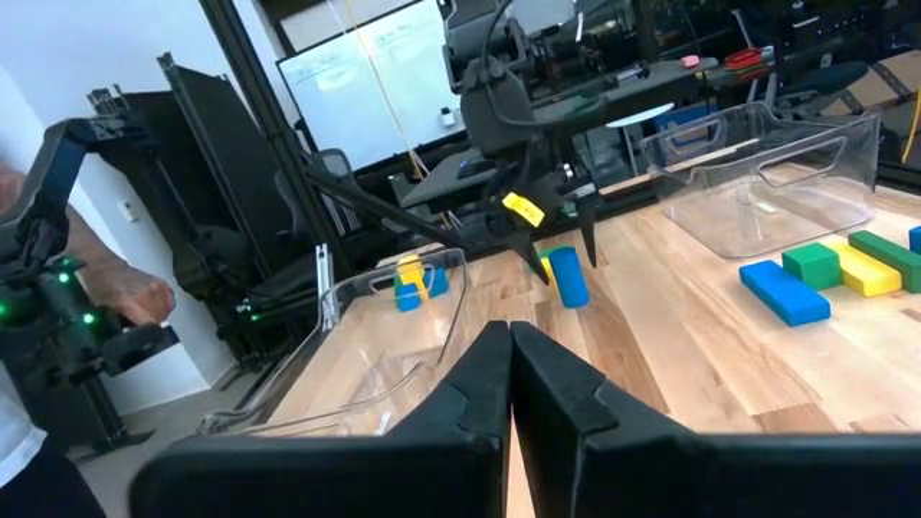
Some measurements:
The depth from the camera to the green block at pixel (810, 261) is 385 millimeters.
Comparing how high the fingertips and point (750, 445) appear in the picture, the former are higher.
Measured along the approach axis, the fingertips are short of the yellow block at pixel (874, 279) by 235 millimeters.
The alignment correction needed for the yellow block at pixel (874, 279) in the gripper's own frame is 300 millimeters right and 85 millimeters down.
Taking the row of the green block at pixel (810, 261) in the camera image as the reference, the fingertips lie below it.
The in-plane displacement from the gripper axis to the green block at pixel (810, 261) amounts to 271 millimeters right and 81 millimeters down.
